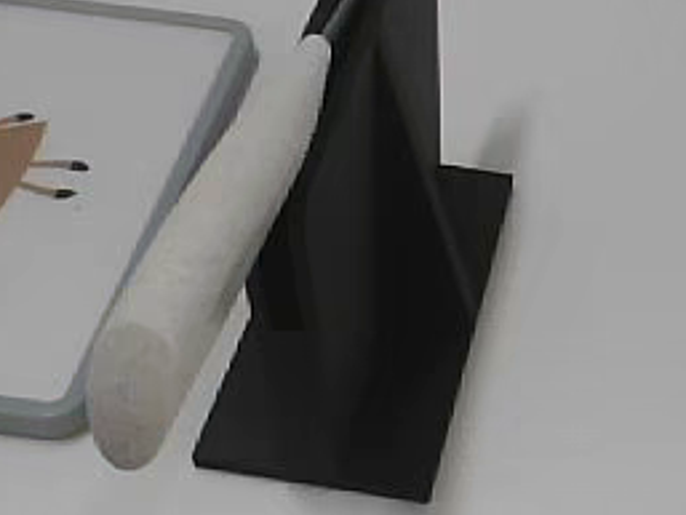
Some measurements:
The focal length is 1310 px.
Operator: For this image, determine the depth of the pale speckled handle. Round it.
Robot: ~26 centimeters
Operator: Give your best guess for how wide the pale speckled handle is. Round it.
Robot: ~2 centimeters
